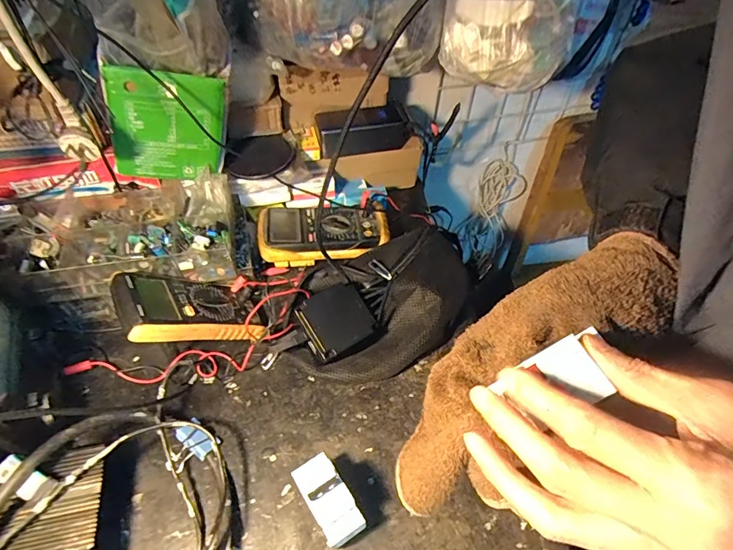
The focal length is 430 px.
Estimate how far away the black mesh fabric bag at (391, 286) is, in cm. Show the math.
Edges: (288, 354), (472, 282)
Real size ~ 24.9 cm
Size in the image = sqrt((472 - 288)**2 + (354 - 282)**2) = 198 px
Depth = focal length * real size / size in the image = 430 * 24.9 / 198 = 54.1 cm
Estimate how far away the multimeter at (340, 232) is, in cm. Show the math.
Edges: (256, 237), (390, 235)
Real size ~ 19.4 cm
Size in the image = sqrt((390 - 256)**2 + (237 - 235)**2) = 134 px
Depth = focal length * real size / size in the image = 430 * 19.4 / 134 = 62.3 cm
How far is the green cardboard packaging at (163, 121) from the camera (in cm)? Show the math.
Edges: (104, 101), (227, 101)
Real size ~ 14.3 cm
Size in the image = 227 - 104 = 123 px
Depth = focal length * real size / size in the image = 430 * 14.3 / 123 = 50.0 cm
